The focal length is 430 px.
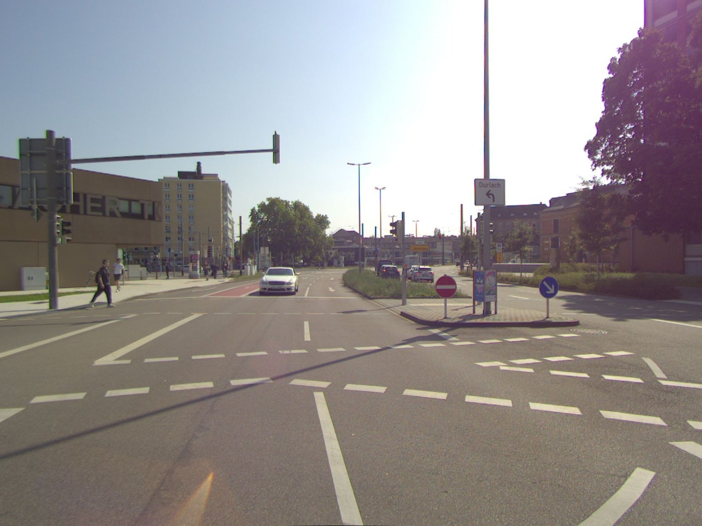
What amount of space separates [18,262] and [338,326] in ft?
81.4

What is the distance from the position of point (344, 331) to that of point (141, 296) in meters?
13.6

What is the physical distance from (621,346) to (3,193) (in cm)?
3332

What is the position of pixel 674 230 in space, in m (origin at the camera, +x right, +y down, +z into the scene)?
(24.74, -2.41, 33.53)

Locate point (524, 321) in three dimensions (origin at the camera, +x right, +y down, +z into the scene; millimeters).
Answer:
(4545, 1463, 11382)

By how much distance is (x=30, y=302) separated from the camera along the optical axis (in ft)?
52.9

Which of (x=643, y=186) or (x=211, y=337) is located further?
(x=643, y=186)

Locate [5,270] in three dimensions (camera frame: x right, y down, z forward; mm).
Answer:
(-20104, 431, 24795)

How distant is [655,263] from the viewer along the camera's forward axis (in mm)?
42619

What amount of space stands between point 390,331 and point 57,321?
836 centimetres

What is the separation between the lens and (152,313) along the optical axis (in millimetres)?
12082

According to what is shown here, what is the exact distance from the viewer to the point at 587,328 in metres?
10.2

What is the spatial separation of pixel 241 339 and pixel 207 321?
2885 mm

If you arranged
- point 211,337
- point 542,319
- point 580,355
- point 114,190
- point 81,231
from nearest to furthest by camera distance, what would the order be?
point 580,355
point 211,337
point 542,319
point 81,231
point 114,190

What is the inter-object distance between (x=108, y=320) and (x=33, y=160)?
9.19 meters

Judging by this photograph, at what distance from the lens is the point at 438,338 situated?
8.72m

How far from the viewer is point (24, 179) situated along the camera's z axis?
1566 centimetres

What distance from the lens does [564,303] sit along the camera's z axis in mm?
17012

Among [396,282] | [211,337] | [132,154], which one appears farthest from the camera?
[396,282]

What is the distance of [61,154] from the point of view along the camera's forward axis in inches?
618

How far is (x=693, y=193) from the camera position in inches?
922

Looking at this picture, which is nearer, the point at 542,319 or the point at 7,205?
the point at 542,319

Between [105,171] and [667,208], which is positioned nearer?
[667,208]
